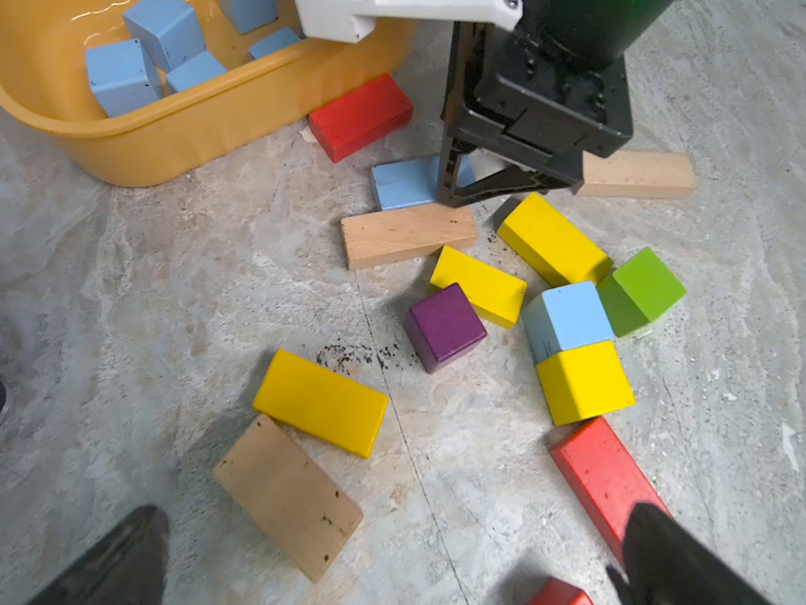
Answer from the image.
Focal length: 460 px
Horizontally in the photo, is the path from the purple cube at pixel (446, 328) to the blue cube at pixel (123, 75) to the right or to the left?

left

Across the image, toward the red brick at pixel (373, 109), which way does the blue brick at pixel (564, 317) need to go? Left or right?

left

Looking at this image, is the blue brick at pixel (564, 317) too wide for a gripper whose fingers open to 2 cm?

Yes

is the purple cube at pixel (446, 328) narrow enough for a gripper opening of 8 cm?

Yes

